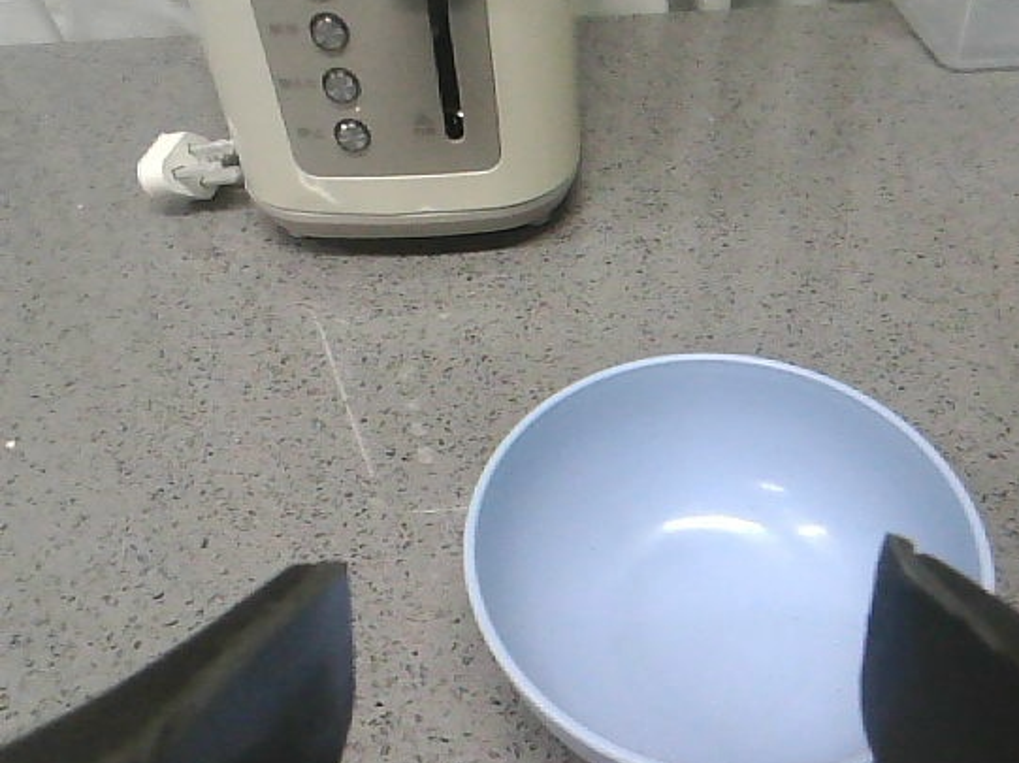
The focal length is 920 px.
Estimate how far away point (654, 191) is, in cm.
45.5
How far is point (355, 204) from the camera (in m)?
0.39
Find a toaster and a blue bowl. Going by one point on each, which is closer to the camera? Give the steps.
Toaster: pixel (405, 104), depth ≈ 36.3 cm
Blue bowl: pixel (724, 568), depth ≈ 29.1 cm
Comparison: 29.1 < 36.3
Answer: blue bowl
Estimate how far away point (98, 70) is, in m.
0.55
